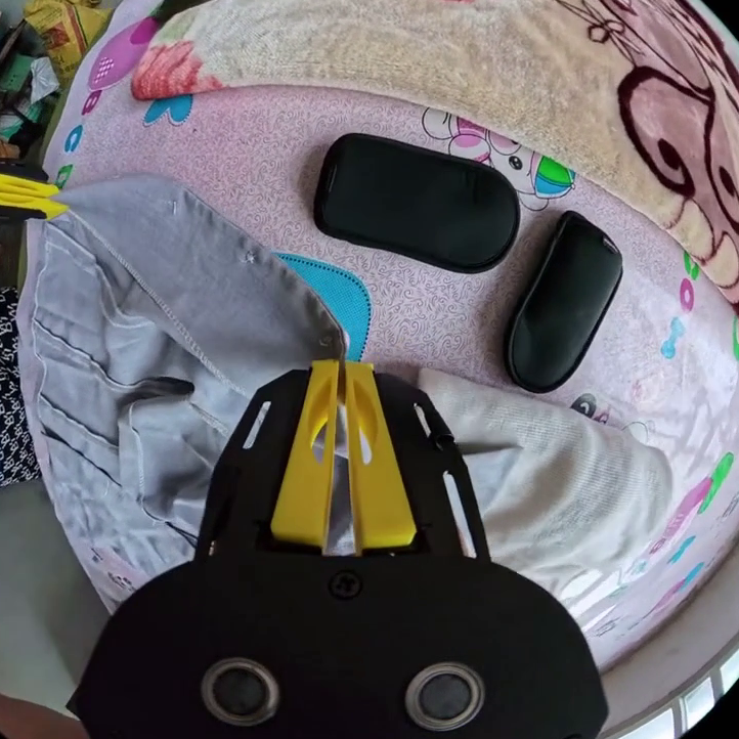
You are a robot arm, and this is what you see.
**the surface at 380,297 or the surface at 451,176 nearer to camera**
The surface at 451,176

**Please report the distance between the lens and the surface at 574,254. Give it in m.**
~0.187 meters

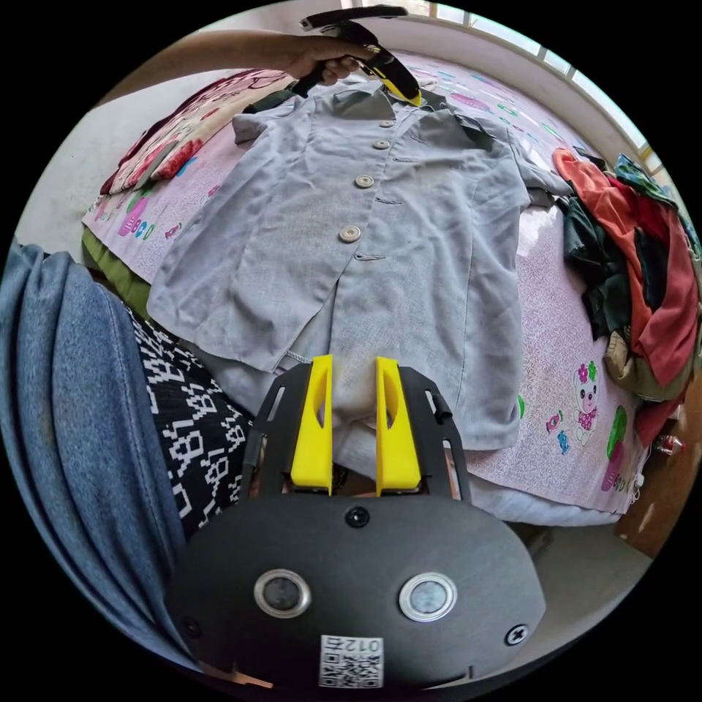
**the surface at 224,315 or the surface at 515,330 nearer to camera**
The surface at 515,330

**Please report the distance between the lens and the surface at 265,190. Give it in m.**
~0.243 meters

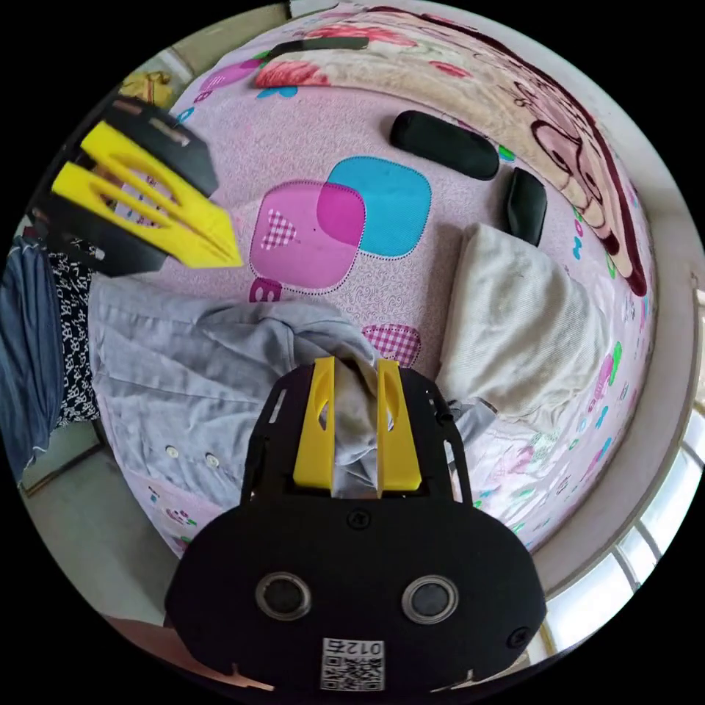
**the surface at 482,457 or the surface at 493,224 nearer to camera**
The surface at 493,224

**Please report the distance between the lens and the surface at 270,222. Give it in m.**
~0.208 meters

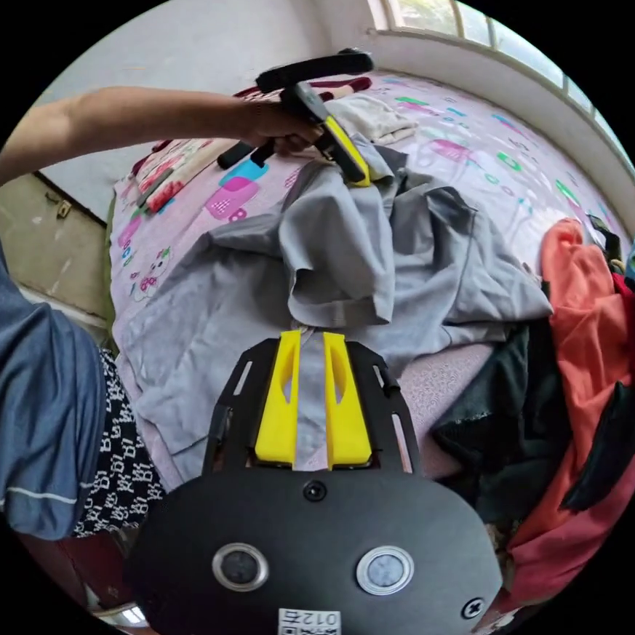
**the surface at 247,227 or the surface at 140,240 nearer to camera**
The surface at 247,227

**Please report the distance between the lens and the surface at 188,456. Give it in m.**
~0.224 meters

